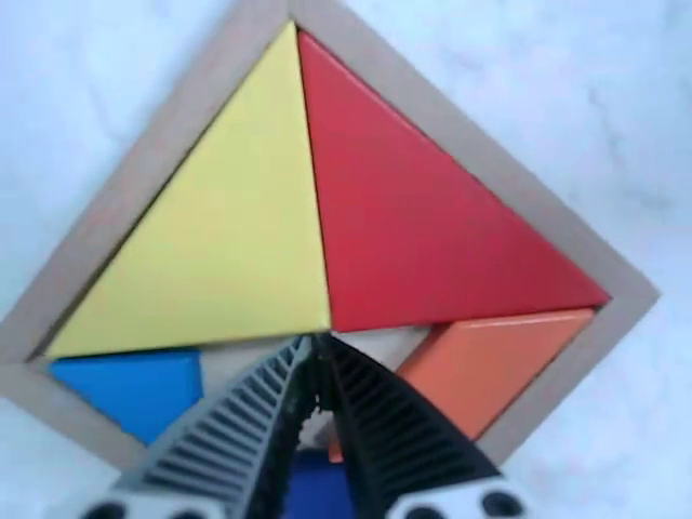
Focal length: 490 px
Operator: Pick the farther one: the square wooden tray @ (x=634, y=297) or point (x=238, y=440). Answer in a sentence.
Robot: I'd go with the square wooden tray @ (x=634, y=297).
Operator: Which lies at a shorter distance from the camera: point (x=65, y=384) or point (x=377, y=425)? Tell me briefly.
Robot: Point (x=377, y=425).
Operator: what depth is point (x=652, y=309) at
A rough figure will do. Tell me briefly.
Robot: Close to 13 cm.
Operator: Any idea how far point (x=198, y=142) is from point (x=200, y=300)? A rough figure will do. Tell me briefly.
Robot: Straight line: 4 cm.
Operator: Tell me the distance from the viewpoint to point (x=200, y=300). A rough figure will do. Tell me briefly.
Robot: Close to 12 cm.
